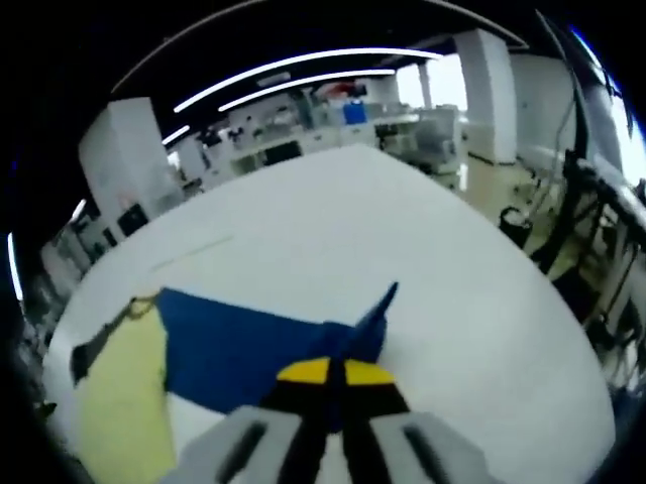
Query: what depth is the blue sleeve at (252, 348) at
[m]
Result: 0.196 m
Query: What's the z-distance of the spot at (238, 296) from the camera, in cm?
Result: 26.3 cm
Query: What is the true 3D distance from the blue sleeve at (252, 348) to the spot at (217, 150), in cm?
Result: 247.0 cm
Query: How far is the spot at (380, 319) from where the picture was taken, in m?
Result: 0.132 m
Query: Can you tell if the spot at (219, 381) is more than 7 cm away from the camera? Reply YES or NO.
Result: YES
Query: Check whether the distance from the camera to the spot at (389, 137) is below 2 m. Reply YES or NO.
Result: NO
